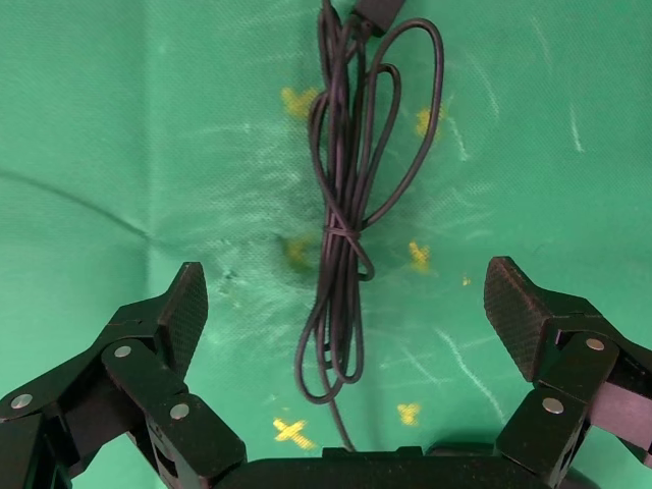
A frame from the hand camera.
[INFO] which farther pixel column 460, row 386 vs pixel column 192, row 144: Pixel column 460, row 386
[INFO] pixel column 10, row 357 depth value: 0.167 m
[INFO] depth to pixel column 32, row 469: 0.071 m
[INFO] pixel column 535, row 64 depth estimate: 0.189 m
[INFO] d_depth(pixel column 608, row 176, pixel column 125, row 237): 0.042 m
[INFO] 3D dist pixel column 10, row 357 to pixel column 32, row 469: 0.121 m
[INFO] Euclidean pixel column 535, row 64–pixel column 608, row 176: 0.065 m
